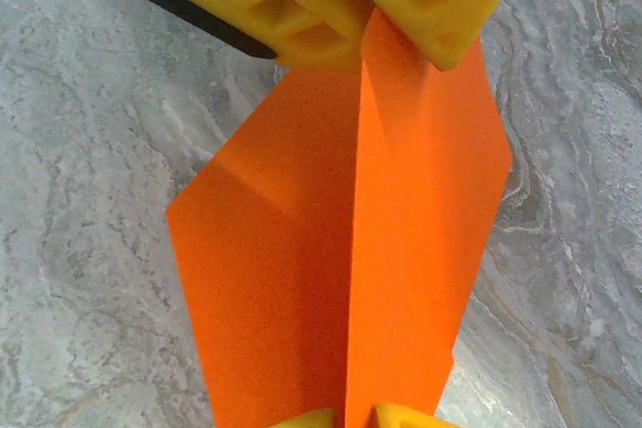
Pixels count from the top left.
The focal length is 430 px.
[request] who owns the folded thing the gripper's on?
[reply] Can't tell from a photo.
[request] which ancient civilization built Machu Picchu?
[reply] The Inca built Machu Picchu in the 15th century.
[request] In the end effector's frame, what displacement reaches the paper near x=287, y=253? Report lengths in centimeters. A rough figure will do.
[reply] left 2 cm, up 2 cm, forward 5 cm
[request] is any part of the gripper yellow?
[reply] Yes, the gripper's fingers are yellow.
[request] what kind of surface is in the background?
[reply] It's a grey, marble-patterned surface with swirling veins.
